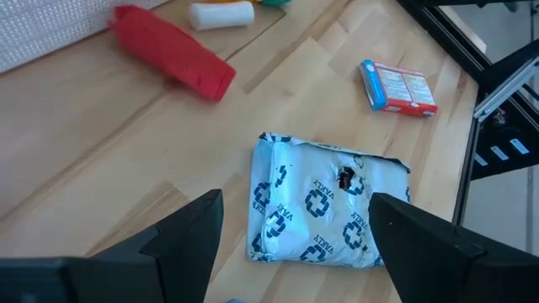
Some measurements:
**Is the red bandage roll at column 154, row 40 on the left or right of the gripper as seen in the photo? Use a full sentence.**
To grasp the red bandage roll, the jaws have to slide left.

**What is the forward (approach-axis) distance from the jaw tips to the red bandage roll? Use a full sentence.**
Only counting the approach direction, the red bandage roll is forward of the fingertip plane by 184 mm.

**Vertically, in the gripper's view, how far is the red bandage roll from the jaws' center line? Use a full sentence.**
The TCP, moving up or down in the tool frame to center on the red bandage roll, needs to go 70 mm up.

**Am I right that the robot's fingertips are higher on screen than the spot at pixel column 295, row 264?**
Yes.

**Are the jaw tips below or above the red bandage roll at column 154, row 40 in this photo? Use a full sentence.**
The jaw tips appear below the red bandage roll at column 154, row 40 in the photo.

